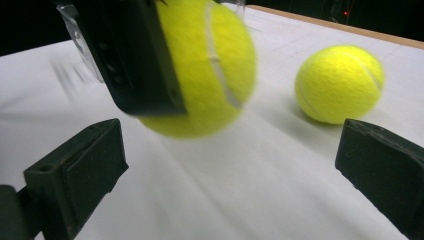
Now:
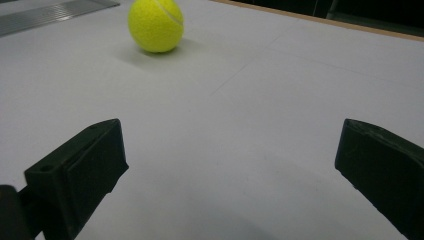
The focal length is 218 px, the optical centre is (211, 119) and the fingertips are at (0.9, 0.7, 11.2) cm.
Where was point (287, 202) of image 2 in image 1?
out of view
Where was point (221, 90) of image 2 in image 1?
out of view
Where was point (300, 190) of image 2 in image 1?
out of view
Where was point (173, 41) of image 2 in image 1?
[357, 112]
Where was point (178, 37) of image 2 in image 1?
[367, 108]
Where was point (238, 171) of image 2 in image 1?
out of view
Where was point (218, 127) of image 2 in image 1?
out of view
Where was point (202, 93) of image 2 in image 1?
out of view
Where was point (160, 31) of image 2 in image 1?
[345, 97]
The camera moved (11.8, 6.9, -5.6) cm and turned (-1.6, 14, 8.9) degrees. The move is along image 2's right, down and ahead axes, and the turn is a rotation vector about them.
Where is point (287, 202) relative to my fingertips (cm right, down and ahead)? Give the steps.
Same point in image 1: out of view, so can't triangulate
Depth by eye ~ 13.2 cm
Right of the camera = (x - centre x) * depth / focal length = (287 - 211) * 13.2 / 218 = 4.6 cm
Down from the camera = (y - centre y) * depth / focal length = (202 - 119) * 13.2 / 218 = 5.0 cm
Offset = (right, down, depth) - fingertips = (4.6, 5.0, 13.2) - (0.9, 0.7, 11.2) = (3.7, 4.3, 2.0) cm
Would closing now pinch that exact spot? no
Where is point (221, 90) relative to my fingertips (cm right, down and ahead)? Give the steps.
Same point in image 1: out of view, so can't triangulate
Depth by eye ~ 21.7 cm
Right of the camera = (x - centre x) * depth / focal length = (221 - 211) * 21.7 / 218 = 1.0 cm
Down from the camera = (y - centre y) * depth / focal length = (90 - 119) * 21.7 / 218 = -2.9 cm
Offset = (right, down, depth) - fingertips = (1.0, -2.9, 21.7) - (0.9, 0.7, 11.2) = (0.1, -3.6, 10.5) cm
Would closing now pinch that exact spot? no
